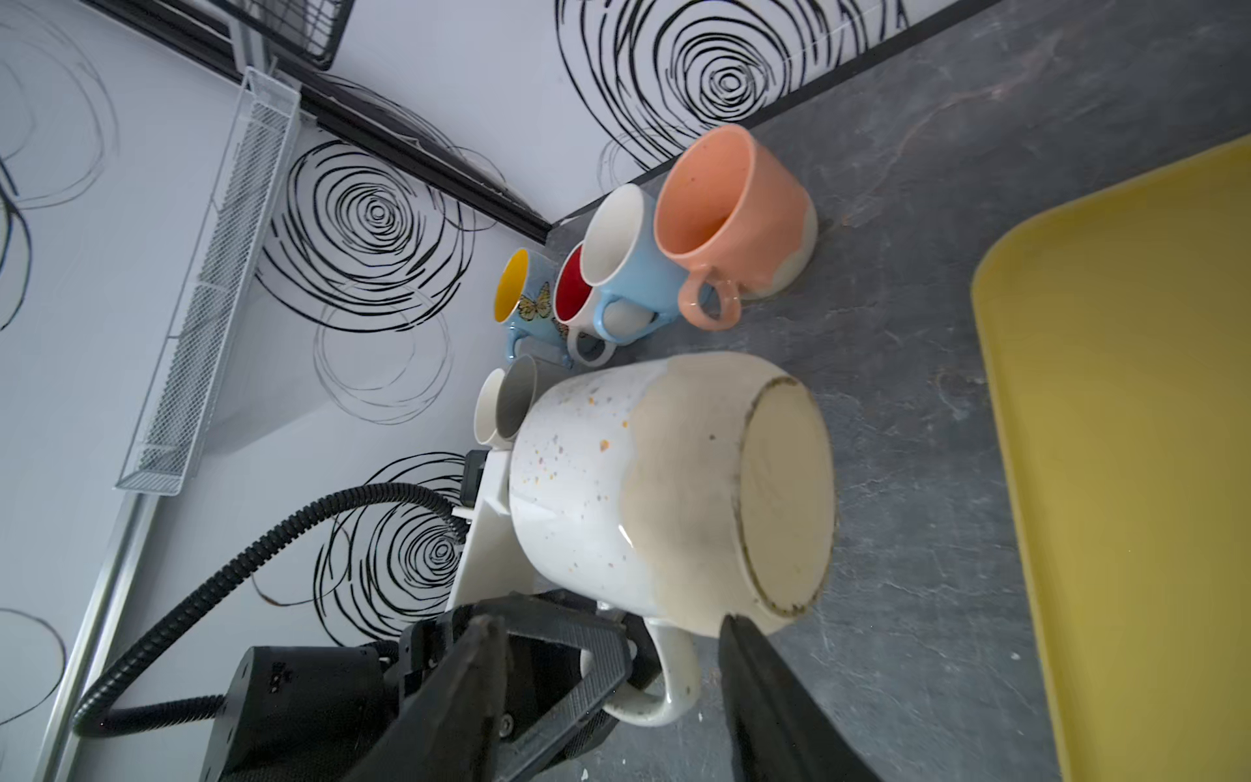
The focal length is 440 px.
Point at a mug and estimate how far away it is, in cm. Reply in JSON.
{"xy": [736, 216], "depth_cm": 26.9}
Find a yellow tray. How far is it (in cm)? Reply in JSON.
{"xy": [1114, 286], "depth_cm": 19.6}
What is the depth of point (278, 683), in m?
0.201
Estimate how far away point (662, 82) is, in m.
0.454
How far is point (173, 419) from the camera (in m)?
0.486
